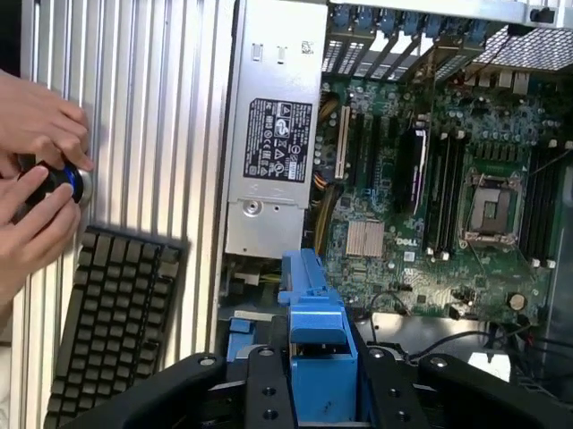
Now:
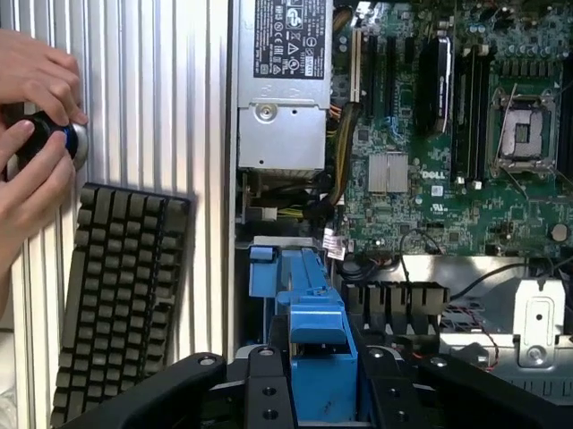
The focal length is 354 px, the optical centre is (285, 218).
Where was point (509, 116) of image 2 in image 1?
[480, 194]
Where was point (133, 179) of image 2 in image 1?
[132, 224]
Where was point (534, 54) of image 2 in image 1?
[505, 140]
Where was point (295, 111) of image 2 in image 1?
[277, 208]
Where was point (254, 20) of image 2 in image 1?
[247, 127]
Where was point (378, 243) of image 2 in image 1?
[351, 300]
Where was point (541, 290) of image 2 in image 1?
[489, 362]
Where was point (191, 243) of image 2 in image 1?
[181, 288]
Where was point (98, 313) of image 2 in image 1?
[91, 346]
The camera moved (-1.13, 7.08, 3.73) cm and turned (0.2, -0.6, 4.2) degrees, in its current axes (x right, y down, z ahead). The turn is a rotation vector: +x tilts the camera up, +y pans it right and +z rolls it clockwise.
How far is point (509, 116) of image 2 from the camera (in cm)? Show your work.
Same point in image 1: (480, 194)
Lens distortion: small
With the camera's turn undone = (480, 194) rotated by (-0.2, 0.6, -4.2) degrees = (483, 181)
Shift in y = 181 - 116 = 65 px
Pixels from centre = 181 - 218 = -37 px
Depth = (focal length · move down - pixels from centre · move ahead) / shift = (354 · 7.08 - (-37) · 3.73) / 65 = (2506.32 - (-138.01)) / 65 = 2644.33 / 65 = 40.7 cm
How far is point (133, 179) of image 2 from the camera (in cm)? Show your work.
Same point in image 1: (132, 224)
Lens distortion: small
With the camera's turn undone = (132, 224) rotated by (-0.2, 0.6, -4.2) degrees = (137, 236)
Shift in y = 236 - 179 = 57 px
Pixels from centre = 236 - 218 = 18 px
Depth = (focal length · move down - pixels from centre · move ahead) / shift = (354 · 7.08 - 18 · 3.73) / 57 = (2506.32 - 67.14) / 57 = 2439.18 / 57 = 42.8 cm
